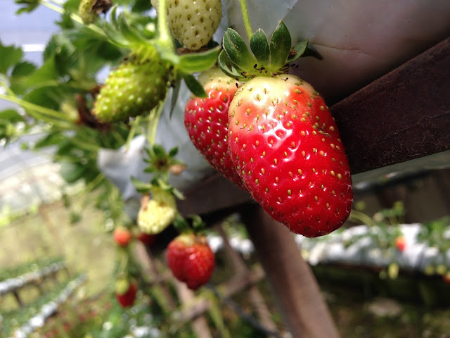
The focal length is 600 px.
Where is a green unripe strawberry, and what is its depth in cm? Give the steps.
Pixel: (132, 89)
Edge pixels: (95, 115), (168, 65)
Span in the image = √((168 - 95)² + (115 - 65)²) = 88 px
Physical span ≈ 2.8 cm
Depth = focal length · physical span / span in the image = 600 · 2.8 / 88 = 19.1 cm
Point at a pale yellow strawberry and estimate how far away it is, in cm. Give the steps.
Pixel: (157, 212)
Edge pixels: (144, 232), (169, 191)
Span in the image = √((169 - 144)² + (232 - 191)²) = 48 px
Physical span ≈ 2.3 cm
Depth = focal length · physical span / span in the image = 600 · 2.3 / 48 = 28.8 cm
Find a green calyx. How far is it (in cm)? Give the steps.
Pixel: (261, 53)
Edge pixels: (219, 59), (314, 50)
Span in the image = √((314 - 219)² + (59 - 50)²) = 95 px
Physical span ≈ 2.7 cm
Depth = focal length · physical span / span in the image = 600 · 2.7 / 95 = 17.1 cm
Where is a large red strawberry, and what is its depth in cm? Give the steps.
Pixel: (285, 135)
Edge pixels: (230, 29), (321, 234)
Span in the image = √((321 - 230)² + (234 - 29)²) = 224 px
Physical span ≈ 6.2 cm
Depth = focal length · physical span / span in the image = 600 · 6.2 / 224 = 16.6 cm
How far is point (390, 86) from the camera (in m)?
0.152
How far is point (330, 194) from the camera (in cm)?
16.3
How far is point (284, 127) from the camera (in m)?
0.165
